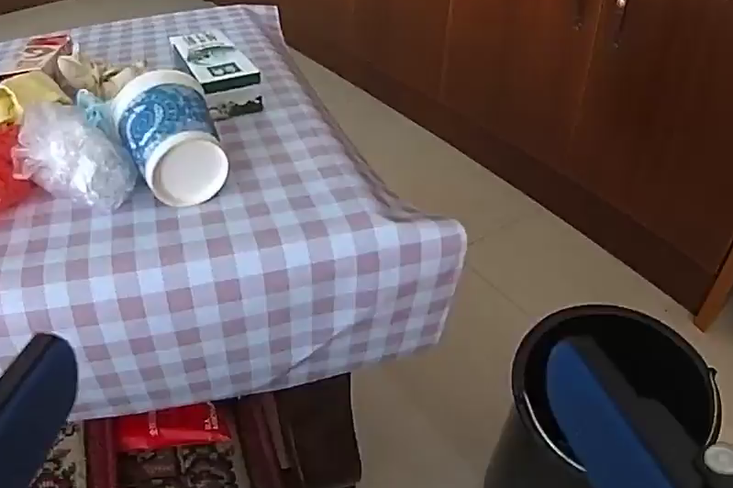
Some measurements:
Q: Does the blue-patterned paper cup at (167, 130) fit in 70 millimetres of space side to side? Reply YES or NO.
A: YES
Q: what is distance between the blue-patterned paper cup at (167, 130) and the long wooden sideboard at (605, 18)
A: 850 millimetres
Q: Could you figure out which of the long wooden sideboard and the blue-patterned paper cup at (167, 130) is farther away?
A: the long wooden sideboard
